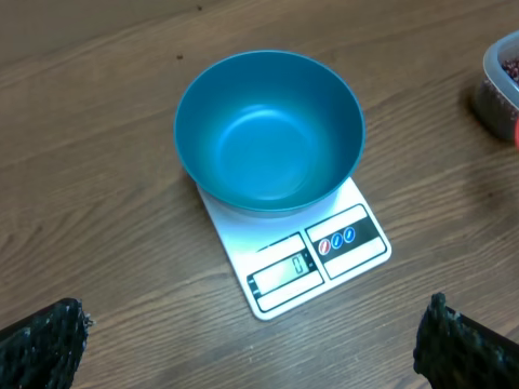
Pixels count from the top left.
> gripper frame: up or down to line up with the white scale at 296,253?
Down
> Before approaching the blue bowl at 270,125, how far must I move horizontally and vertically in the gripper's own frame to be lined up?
15 mm right, then 28 mm down
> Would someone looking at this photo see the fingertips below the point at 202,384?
No
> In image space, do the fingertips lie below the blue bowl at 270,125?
Yes
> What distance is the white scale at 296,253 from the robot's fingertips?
Roughly 254 mm
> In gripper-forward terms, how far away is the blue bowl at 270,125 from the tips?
Roughly 303 mm
